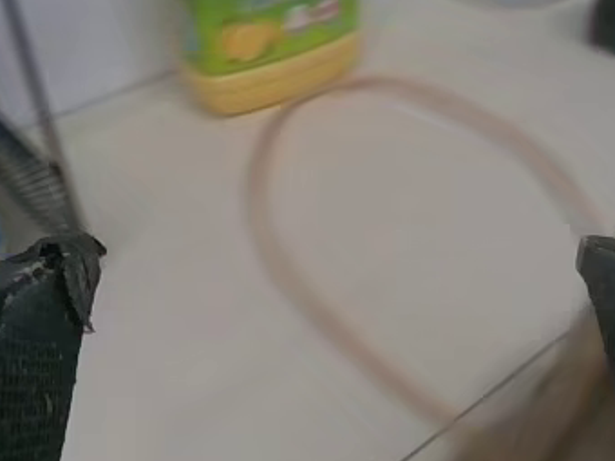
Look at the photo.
Between the surface at (509, 411) and the surface at (614, 248), the lens is nearest to the surface at (614, 248).
The range from the camera to the surface at (359, 409) is 33.7 centimeters.
In this image, the depth of the surface at (0, 255) is roughly 41.0 centimeters.
The distance between the lens and the surface at (217, 284) is 40.6 centimeters.
The camera is separated from the surface at (141, 98) by 57.9 centimeters.
The z-distance from the camera to the surface at (266, 344) is 37.0 centimeters.
The surface at (0, 255) and the surface at (266, 344) sit about 16.7 centimeters from each other.
